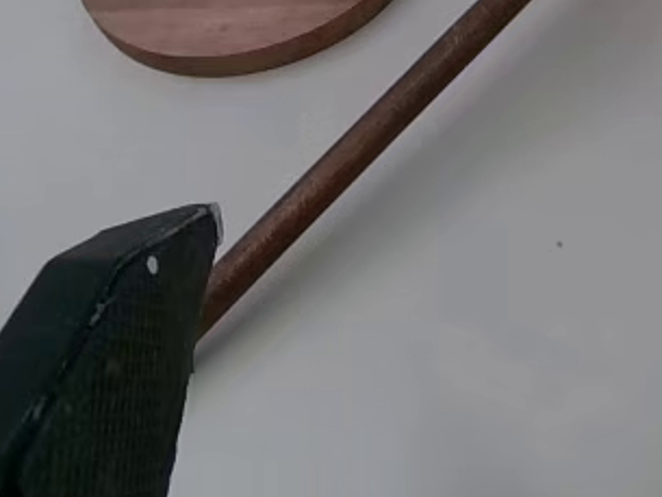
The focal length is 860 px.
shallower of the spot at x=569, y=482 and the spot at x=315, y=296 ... The spot at x=569, y=482
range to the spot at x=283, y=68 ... 305 millimeters
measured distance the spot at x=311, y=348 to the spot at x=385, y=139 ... 63 millimeters
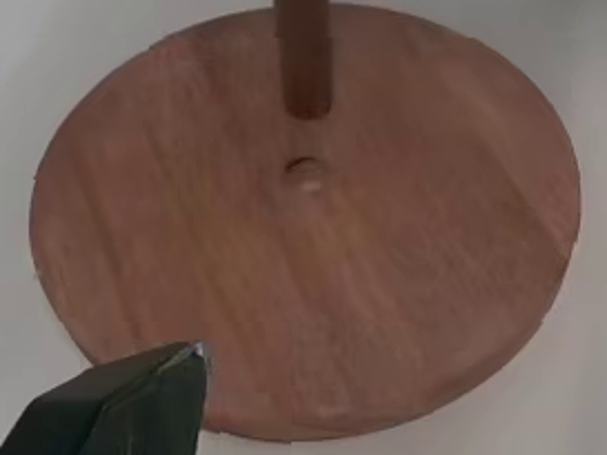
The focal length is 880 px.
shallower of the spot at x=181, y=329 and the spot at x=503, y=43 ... The spot at x=181, y=329
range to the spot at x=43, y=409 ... 78 millimeters
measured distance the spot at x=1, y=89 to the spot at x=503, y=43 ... 154 millimeters
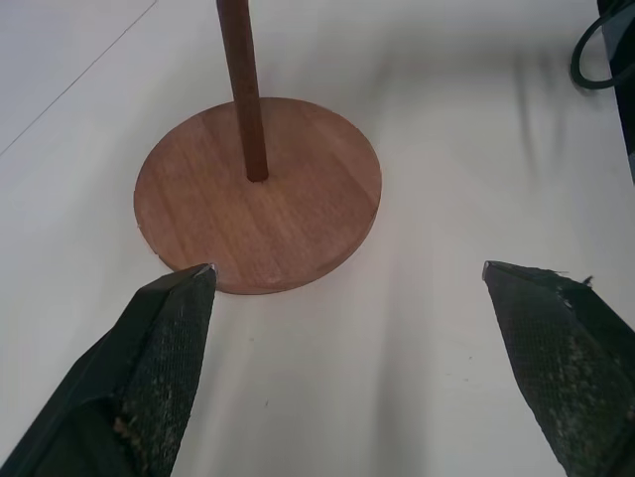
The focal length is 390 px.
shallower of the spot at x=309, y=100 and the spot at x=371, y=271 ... The spot at x=371, y=271
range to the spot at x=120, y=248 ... 217 millimeters
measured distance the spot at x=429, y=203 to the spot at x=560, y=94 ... 141 millimeters
